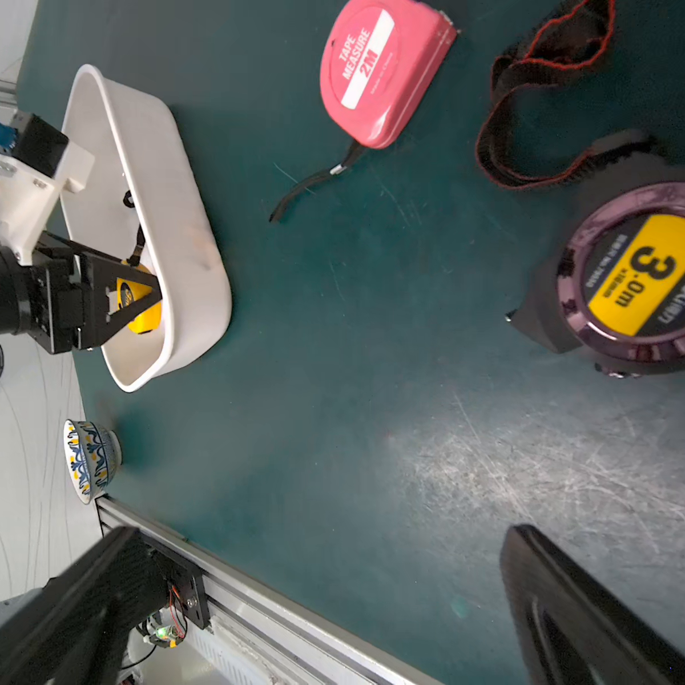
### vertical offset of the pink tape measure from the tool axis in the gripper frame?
The pink tape measure is 12 centimeters up.

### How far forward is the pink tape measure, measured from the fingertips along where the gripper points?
Estimated 16 centimeters.

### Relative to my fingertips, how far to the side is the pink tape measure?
It comes to 3 centimeters to the right.

